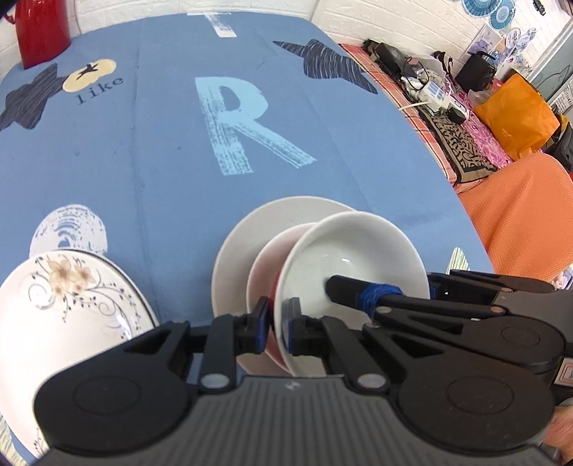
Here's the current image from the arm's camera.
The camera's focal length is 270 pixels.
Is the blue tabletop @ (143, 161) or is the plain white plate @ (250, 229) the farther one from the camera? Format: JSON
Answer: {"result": "blue tabletop"}
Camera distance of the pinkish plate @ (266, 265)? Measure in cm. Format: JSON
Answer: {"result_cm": 16.4}
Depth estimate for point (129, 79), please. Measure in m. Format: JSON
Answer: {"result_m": 0.297}
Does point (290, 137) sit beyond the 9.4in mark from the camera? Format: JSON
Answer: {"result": true}
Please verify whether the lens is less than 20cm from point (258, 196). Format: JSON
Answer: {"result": false}
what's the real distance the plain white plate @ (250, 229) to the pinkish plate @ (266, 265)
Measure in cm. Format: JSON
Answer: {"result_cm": 3.5}
